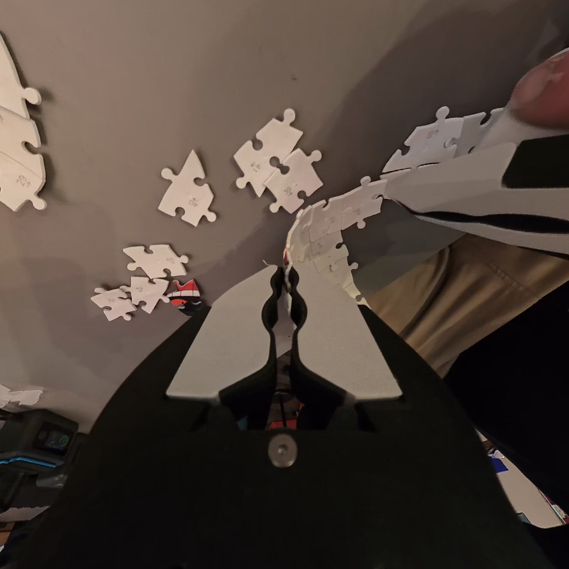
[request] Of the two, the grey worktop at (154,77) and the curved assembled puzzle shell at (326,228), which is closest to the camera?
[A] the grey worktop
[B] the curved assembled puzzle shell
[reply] [A]
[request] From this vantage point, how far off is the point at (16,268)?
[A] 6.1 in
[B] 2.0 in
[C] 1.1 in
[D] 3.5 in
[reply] [A]
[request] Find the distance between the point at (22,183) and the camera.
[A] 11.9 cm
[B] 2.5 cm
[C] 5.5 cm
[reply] [A]
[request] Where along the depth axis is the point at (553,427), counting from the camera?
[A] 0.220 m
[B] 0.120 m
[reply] [A]
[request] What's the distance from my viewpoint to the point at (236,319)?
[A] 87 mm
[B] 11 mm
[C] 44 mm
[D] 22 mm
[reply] [A]
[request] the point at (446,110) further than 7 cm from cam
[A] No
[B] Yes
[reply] [B]
